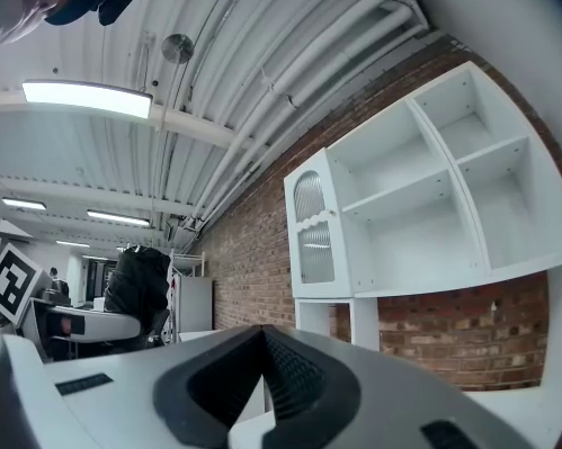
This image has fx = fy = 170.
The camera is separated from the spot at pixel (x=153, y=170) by 1.99 m.
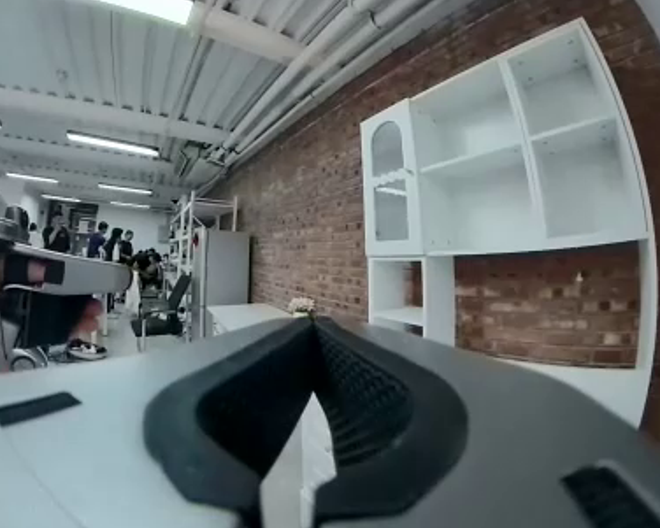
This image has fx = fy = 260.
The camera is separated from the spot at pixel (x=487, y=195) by 0.95 m.
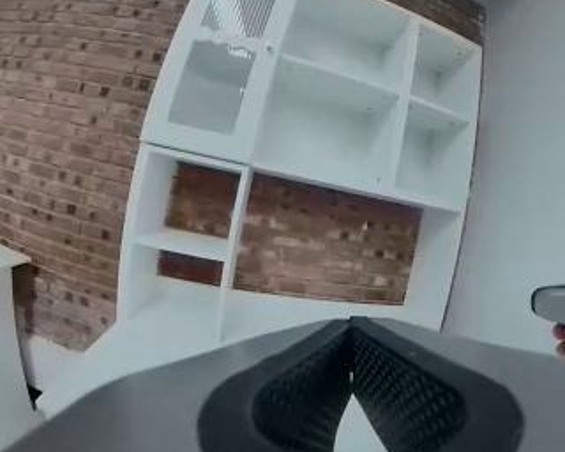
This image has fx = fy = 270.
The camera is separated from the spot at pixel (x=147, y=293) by 0.86 m.
